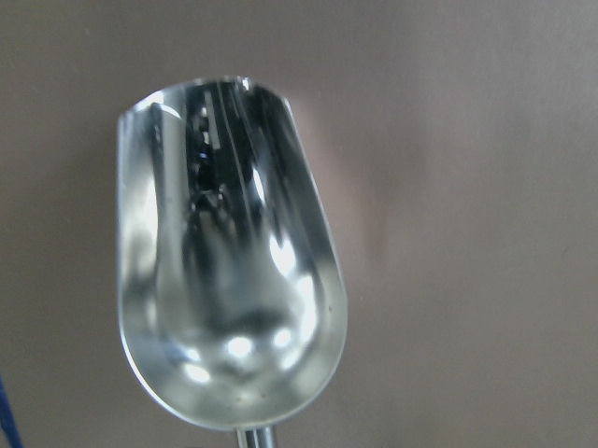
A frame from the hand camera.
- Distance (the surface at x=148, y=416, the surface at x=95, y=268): 9.2 centimeters
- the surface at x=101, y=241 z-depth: 21.4 centimeters
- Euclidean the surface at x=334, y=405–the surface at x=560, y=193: 16.7 centimeters
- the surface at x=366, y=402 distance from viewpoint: 24.9 centimeters
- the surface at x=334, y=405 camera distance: 24.8 centimeters
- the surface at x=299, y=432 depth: 25.1 centimeters
